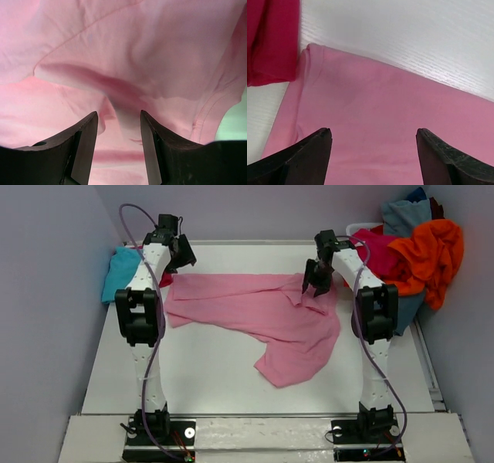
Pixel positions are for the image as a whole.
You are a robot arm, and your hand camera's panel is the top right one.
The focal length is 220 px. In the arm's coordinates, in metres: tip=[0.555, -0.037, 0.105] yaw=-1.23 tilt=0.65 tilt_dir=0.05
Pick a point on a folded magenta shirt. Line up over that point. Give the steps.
Folded magenta shirt: pixel (254, 25)
Where the gripper would land: (358, 103)
Error right in the image ≈ -0.079 m
Error up in the image ≈ 0.071 m
Image right, in the arm's axes = (cos(yaw), sin(yaw)) = (cos(-1.23), sin(-1.23)) = (0.334, -0.942)
Image up, in the arm's axes = (-sin(yaw), cos(yaw)) = (0.942, 0.334)
Move = error right · image right + error up · image up = -0.079 · (0.334, -0.942) + 0.071 · (0.942, 0.334) = (0.040, 0.098) m
Goal = tip + move = (0.555, -0.037) + (0.040, 0.098) = (0.595, 0.061) m
Length of the move = √(0.040² + 0.098²) = 0.106 m
Already lined up (within 0.02 m)? 0.106 ≥ 0.02, so no
